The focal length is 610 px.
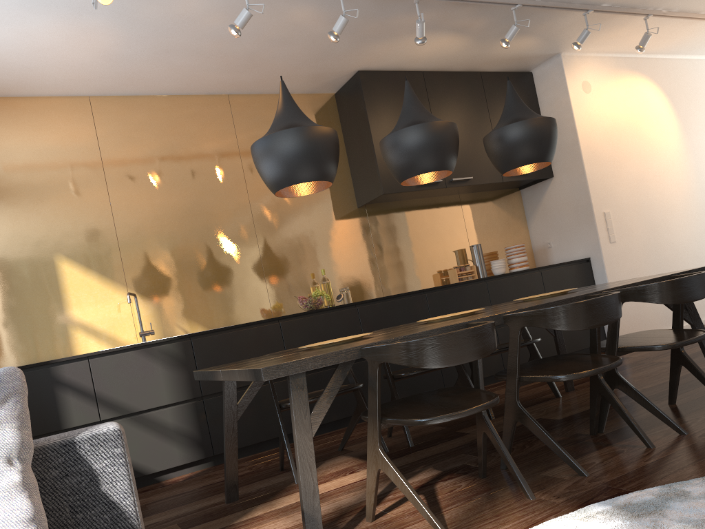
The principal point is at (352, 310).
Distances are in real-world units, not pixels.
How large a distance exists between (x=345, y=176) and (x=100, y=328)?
2.44m

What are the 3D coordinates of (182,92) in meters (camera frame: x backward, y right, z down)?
(-4.81, -1.35, -1.72)

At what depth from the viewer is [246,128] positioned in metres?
5.07

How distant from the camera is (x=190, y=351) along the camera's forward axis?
13.1ft

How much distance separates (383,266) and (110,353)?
2.58m

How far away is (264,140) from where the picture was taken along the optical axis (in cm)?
267

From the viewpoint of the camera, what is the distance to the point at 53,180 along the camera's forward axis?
172 inches

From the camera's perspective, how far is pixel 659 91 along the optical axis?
20.4ft

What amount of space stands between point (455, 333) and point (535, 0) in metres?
3.48

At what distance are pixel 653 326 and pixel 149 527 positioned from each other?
4906 mm

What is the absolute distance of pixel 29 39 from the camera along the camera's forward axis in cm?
363

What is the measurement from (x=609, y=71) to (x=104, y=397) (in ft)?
17.6

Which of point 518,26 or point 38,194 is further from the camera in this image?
point 518,26

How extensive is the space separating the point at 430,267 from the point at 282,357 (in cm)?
346

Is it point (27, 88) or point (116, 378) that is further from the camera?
point (27, 88)

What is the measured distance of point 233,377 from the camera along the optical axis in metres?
2.39

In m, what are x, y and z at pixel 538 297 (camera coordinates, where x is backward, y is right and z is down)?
(-3.31, 1.01, -0.07)

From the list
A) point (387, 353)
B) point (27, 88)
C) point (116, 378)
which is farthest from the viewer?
point (27, 88)

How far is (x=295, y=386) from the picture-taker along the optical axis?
7.15 feet

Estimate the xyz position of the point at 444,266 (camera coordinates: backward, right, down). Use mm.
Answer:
(-5833, 881, -422)

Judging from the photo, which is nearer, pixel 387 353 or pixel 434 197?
pixel 387 353

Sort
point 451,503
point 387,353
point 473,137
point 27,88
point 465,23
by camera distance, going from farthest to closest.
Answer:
point 473,137, point 465,23, point 27,88, point 451,503, point 387,353

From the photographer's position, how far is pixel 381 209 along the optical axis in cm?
558
